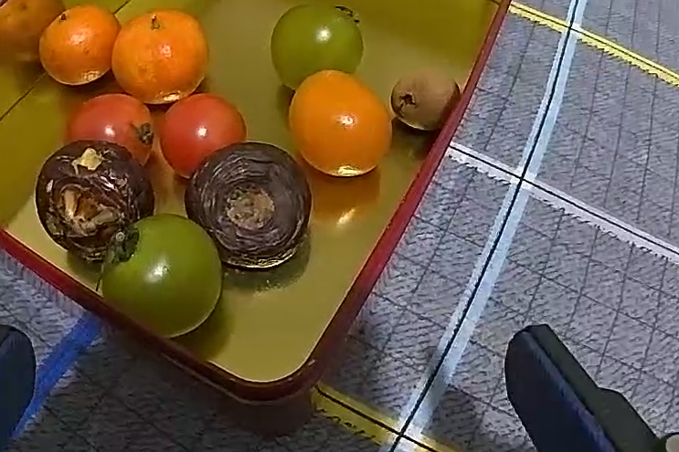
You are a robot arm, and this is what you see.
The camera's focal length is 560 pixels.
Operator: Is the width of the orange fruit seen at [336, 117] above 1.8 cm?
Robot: yes
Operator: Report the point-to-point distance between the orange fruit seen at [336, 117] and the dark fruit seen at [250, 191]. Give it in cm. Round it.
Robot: 4 cm
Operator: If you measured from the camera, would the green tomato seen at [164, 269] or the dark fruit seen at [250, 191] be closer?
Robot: the green tomato
